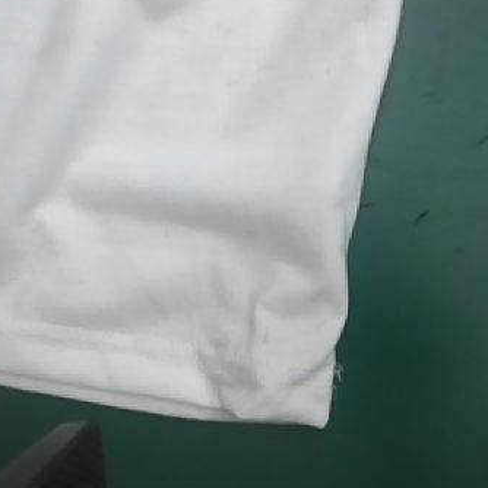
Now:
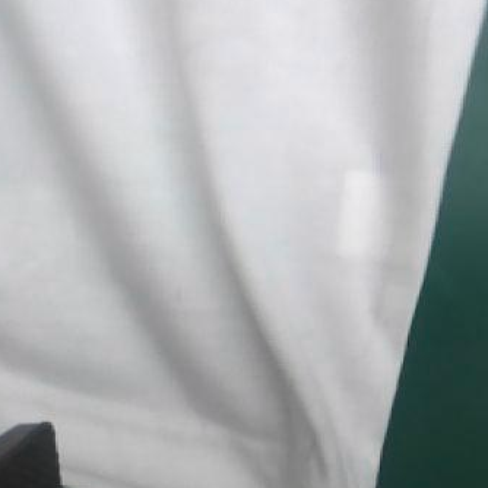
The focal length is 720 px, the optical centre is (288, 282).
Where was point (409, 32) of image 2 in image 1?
[310, 235]
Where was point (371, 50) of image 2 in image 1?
[288, 250]
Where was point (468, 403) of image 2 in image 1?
[414, 484]
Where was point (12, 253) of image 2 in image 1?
hidden
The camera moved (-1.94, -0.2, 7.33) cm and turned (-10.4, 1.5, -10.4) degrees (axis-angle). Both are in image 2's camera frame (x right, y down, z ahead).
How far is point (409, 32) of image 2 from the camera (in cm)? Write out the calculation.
Match in image 1: (310, 235)
Lens distortion: small
Without the rotation = (310, 235) rotated by (10.4, -1.5, 10.4) degrees = (312, 105)
Disparity in x = 312 - 409 = -97 px
Pixels from centre = 312 - 288 = 24 px
Depth = (focal length * move right - pixels from centre * move ahead) / disparity = (720 * (-1.94) - 24 * 7.33) / (-97) = (-1396.8 - 175.92) / (-97) = -1572.72 / (-97) = 16.2 cm
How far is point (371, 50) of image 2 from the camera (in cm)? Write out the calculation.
Match in image 1: (288, 250)
Lens distortion: small
Without the rotation = (288, 250) rotated by (10.4, -1.5, 10.4) degrees = (287, 116)
Disparity in x = 287 - 371 = -84 px
Pixels from centre = 287 - 288 = -1 px
Depth = (focal length * move right - pixels from centre * move ahead) / disparity = (720 * (-1.94) - (-1) * 7.33) / (-84) = (-1396.8 - (-7.33)) / (-84) = -1389.47 / (-84) = 16.5 cm
